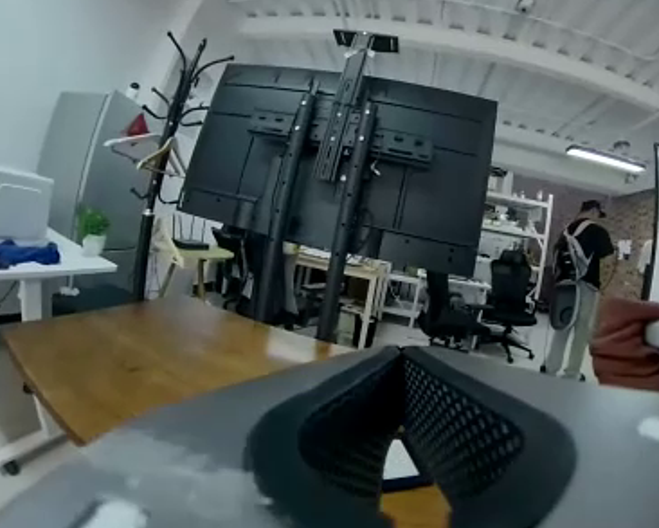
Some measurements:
How far into the scene is point (310, 307), counting from the camera in meters? Answer in JSON.
=> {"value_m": 1.82}
Depth reading at point (449, 60) in meters? Answer in JSON.
=> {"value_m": 1.91}
Camera-to-point (411, 67) range in meters? Answer in JSON.
=> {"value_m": 2.22}
What's the z-distance of point (299, 357) from the camera in meters? Answer in JSON.
=> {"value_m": 0.69}
Estimate the camera's range to point (562, 49). Measure in meters. Answer in JSON.
=> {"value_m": 1.22}
Is point (406, 220) farther from the camera than point (515, 20), or is it the other way around? Answer in JSON.
=> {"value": "point (515, 20)"}
